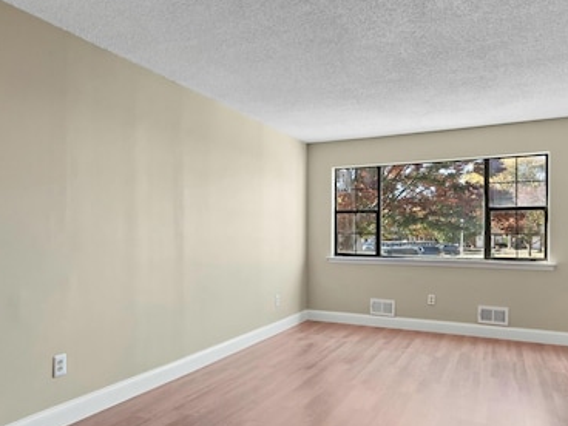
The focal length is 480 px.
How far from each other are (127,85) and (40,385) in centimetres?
209

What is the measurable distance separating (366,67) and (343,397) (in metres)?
2.41

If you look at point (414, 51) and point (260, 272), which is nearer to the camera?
point (414, 51)

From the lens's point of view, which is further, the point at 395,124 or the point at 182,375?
the point at 395,124

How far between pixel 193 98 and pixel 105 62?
41.2 inches

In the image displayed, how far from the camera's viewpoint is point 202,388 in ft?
11.5

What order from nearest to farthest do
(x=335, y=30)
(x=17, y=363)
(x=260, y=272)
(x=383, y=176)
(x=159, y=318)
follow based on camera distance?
(x=17, y=363) → (x=335, y=30) → (x=159, y=318) → (x=260, y=272) → (x=383, y=176)

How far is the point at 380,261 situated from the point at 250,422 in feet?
11.7

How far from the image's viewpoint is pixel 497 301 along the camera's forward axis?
5.54 meters

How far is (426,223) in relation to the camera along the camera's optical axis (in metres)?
6.06

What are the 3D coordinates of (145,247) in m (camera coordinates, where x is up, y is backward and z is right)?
(-0.26, -3.51, -1.04)

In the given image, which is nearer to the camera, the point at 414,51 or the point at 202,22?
the point at 202,22

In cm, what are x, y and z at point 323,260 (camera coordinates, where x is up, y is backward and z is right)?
(-64, -641, 51)

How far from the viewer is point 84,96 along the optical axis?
3027 mm

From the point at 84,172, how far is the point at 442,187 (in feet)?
14.3

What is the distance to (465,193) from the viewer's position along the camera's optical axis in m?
5.86

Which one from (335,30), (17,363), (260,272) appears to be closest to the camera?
(17,363)

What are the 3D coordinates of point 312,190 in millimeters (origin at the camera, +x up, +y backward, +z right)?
(281, -6537, 363)

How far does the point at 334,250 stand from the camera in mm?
6450

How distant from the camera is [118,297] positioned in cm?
321

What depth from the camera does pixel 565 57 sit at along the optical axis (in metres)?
3.62

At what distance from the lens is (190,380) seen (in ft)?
12.1

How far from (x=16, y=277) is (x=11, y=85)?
1045mm
